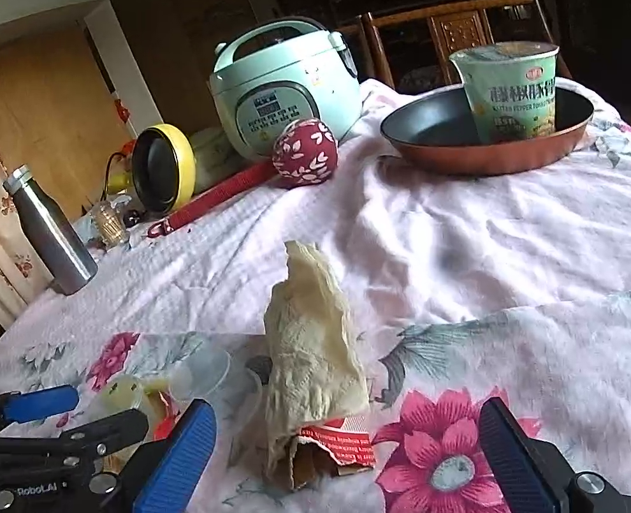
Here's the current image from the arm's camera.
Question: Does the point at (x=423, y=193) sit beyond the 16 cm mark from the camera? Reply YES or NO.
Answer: YES.

